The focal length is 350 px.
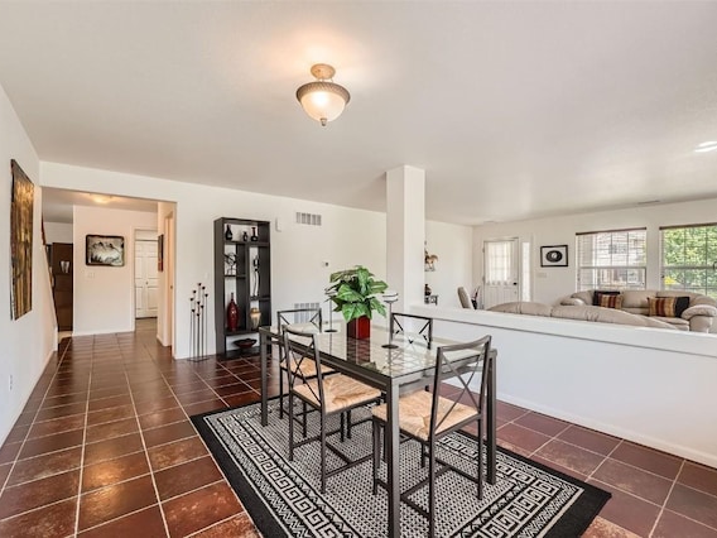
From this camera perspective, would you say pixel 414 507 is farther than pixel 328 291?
No

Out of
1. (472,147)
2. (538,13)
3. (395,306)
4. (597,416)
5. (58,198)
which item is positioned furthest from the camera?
(58,198)

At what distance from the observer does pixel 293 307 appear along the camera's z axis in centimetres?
591

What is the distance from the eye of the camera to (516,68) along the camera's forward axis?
2.00 metres

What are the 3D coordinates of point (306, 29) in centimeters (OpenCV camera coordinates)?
(-25, -118, 173)

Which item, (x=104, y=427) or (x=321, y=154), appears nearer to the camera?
(x=104, y=427)

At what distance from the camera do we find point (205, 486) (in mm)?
2000

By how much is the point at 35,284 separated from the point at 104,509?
3.07 m

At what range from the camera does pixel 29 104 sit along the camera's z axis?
2.64 meters

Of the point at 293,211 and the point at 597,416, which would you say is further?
the point at 293,211

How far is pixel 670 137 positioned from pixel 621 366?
84.5 inches

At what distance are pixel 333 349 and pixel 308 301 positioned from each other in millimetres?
3910

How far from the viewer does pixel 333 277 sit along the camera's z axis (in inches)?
101

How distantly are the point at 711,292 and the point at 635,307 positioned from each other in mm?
1092

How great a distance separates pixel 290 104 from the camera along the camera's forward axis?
2528 mm

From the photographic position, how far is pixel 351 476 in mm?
2062

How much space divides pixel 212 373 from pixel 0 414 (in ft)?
6.10

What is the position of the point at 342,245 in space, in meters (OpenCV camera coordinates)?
(-0.28, -0.44, 6.56)

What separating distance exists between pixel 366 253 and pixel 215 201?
2945 millimetres

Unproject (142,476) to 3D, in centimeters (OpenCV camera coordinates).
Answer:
(-127, 122, 211)

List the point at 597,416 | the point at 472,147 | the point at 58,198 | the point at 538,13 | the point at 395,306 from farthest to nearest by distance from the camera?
the point at 58,198 > the point at 395,306 > the point at 472,147 > the point at 597,416 > the point at 538,13

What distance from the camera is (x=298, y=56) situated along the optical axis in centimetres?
194

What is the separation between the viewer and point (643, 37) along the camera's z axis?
170cm
